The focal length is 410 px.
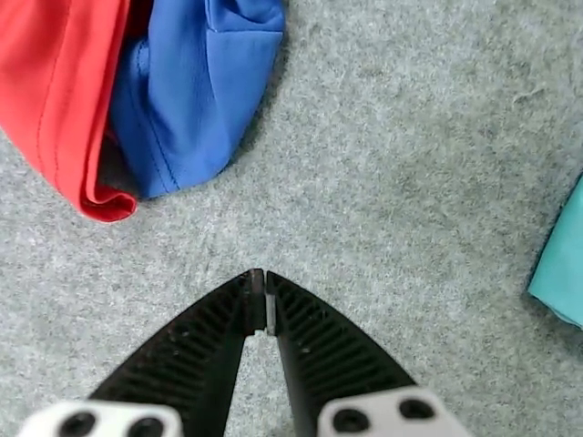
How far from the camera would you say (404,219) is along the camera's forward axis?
21.4 centimetres

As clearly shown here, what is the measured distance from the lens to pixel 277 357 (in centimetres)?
22.8

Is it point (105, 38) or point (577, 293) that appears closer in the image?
point (105, 38)

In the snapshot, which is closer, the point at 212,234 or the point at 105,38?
the point at 105,38

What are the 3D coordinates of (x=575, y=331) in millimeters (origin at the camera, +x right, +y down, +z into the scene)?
(160, 64, 224)

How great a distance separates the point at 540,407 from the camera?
9.17 inches

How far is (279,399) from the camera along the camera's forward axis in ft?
0.761

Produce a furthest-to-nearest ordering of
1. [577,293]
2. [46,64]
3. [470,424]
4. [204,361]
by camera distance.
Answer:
[470,424] > [577,293] > [46,64] > [204,361]

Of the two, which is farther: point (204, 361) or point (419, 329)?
point (419, 329)

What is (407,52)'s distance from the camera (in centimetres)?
20.0

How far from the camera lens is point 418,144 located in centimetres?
20.8

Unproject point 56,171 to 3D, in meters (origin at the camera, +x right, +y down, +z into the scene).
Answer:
(-0.087, -0.016, 0.161)

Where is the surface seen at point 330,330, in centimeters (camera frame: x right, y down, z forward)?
(1.2, 2.8, 10.0)

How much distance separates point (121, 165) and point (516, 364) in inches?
9.33

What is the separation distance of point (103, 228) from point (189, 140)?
68mm

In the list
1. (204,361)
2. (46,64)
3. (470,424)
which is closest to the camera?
(204,361)

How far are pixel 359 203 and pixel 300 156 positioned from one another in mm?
39

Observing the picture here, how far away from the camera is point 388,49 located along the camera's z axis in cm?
19.9

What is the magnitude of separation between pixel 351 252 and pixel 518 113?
0.350 feet

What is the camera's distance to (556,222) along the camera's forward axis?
21.3 centimetres

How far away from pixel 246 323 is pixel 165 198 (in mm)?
114

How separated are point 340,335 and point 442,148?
0.466 ft

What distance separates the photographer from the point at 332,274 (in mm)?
220
